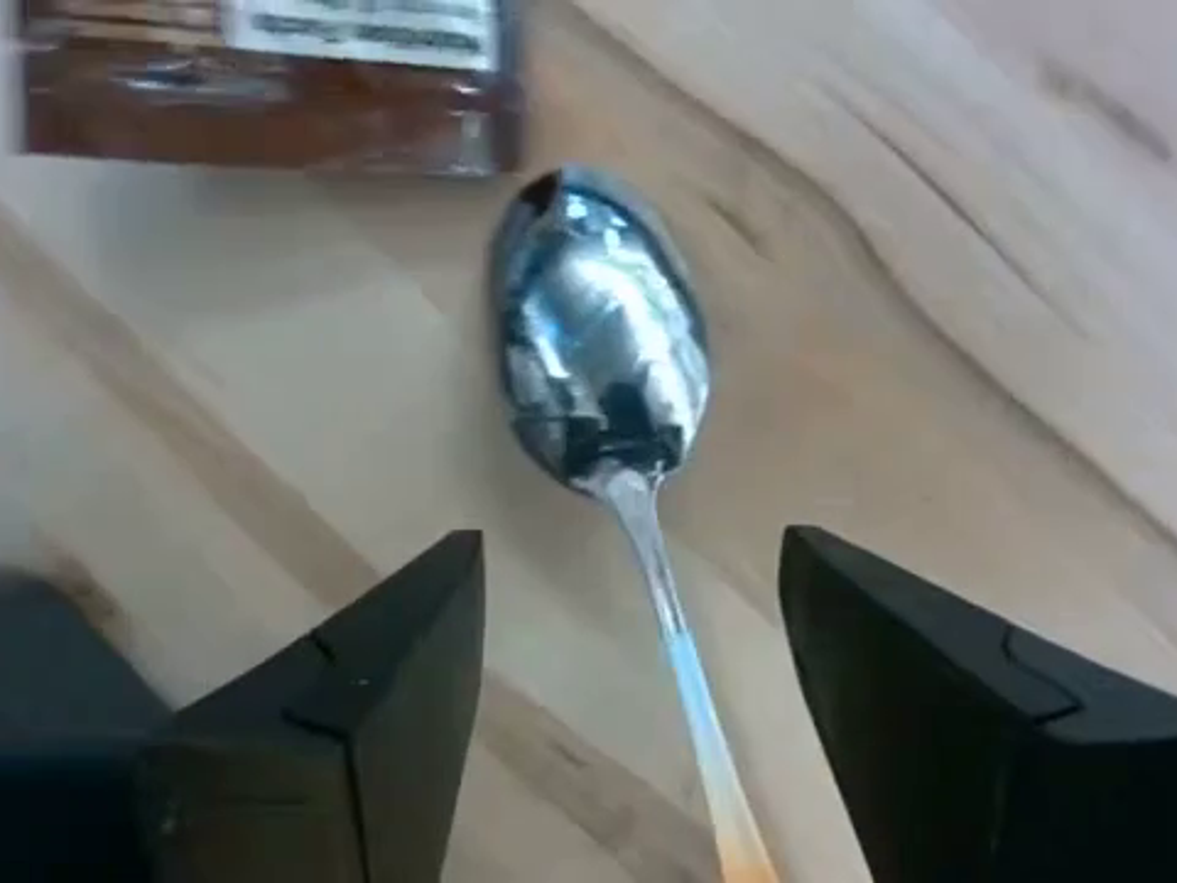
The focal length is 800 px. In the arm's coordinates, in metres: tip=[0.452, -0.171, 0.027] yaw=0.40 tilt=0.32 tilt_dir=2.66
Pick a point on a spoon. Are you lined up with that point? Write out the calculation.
Spoon: pixel (597, 310)
Spot straight below the gripper: (668, 527)
Error right in the image ~ -0.011 m
Error up in the image ~ 0.036 m
Image right, in the arm's axes = (cos(yaw), sin(yaw)) = (cos(0.40), sin(0.40)) = (0.921, 0.389)
Image up, in the arm's axes = (-sin(yaw), cos(yaw)) = (-0.389, 0.921)
Move = error right * image right + error up * image up = -0.011 * (0.921, 0.389) + 0.036 * (-0.389, 0.921) = (-0.024, 0.029) m
Target = tip + move = (0.452, -0.171) + (-0.024, 0.029) = (0.428, -0.142) m
Distance to move = sqrt((-0.024)**2 + 0.029**2) = 0.038 m
Lined up (within 0.02 m)? 0.038 >= 0.02, so no
